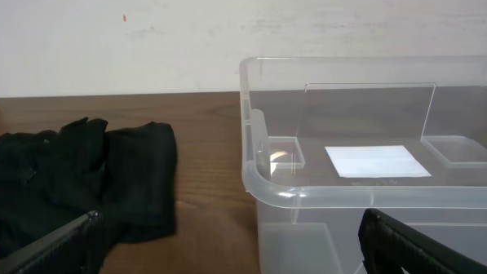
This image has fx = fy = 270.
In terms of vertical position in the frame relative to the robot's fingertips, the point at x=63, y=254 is further down.
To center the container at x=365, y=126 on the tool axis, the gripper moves 8.6 inches to the right and 4.2 inches down.
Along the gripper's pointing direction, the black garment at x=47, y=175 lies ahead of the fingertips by 6.4 inches.
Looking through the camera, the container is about 16.5 inches away.
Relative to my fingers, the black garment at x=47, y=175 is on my left.
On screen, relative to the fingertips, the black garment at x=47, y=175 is higher.
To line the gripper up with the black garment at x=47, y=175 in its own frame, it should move 7.7 inches to the left and 3.9 inches down.
